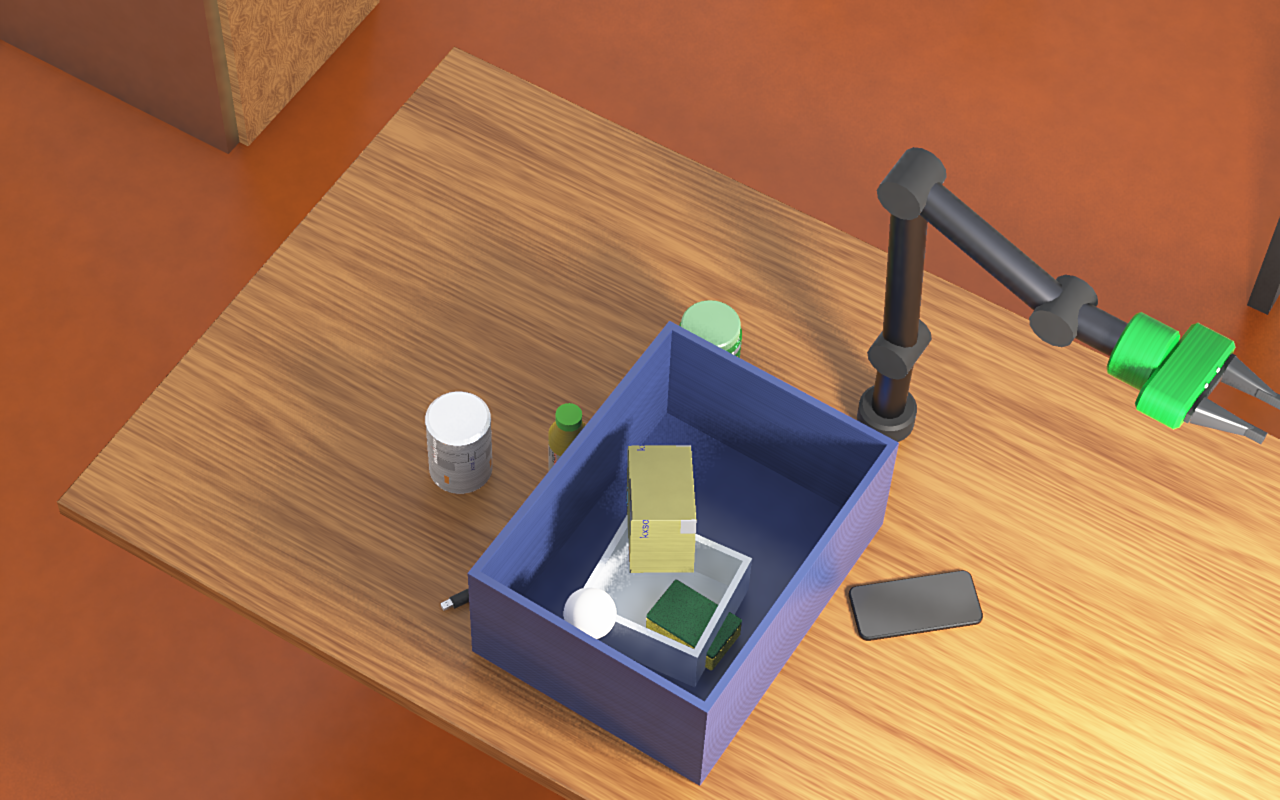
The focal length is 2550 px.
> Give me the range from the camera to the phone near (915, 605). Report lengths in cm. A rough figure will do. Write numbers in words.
Two hundred eighty-nine centimetres
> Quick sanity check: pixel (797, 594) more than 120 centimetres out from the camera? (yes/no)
Yes
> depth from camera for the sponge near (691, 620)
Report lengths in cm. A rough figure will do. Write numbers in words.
Two hundred eighty-three centimetres
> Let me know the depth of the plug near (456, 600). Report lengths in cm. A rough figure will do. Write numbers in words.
Two hundred eighty-seven centimetres
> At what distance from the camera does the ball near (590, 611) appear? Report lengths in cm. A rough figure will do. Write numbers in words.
Two hundred seventy-five centimetres
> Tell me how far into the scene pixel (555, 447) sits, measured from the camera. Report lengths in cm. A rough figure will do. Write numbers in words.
Two hundred eighty-nine centimetres
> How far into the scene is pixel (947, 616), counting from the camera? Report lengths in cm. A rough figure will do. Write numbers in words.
Two hundred eighty-eight centimetres
